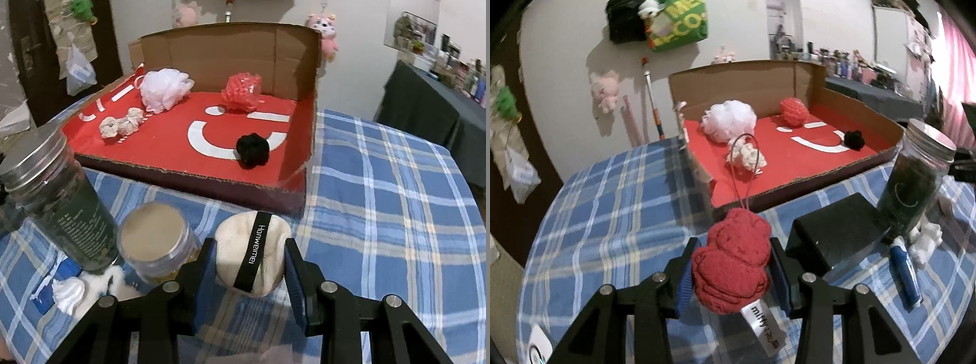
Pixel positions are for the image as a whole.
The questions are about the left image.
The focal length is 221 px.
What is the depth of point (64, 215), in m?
0.10
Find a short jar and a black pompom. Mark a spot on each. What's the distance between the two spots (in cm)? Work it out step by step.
Short jar: pixel (155, 243), depth ~ 9.6 cm
Black pompom: pixel (253, 151), depth ~ 22.8 cm
Offset in the image plane ~ 8.2 cm
Depth offset = 22.8 - 9.6 = 13.2 cm
Distance = sqrt(offset in the image plane**2 + depth offset**2) = sqrt(8.2**2 + 13.2**2) = 15.5 cm
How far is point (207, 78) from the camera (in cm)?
38.2
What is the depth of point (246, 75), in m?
0.32
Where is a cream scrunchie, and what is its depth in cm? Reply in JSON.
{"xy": [122, 126], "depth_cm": 28.4}
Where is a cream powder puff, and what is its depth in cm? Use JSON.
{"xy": [272, 247], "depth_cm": 11.4}
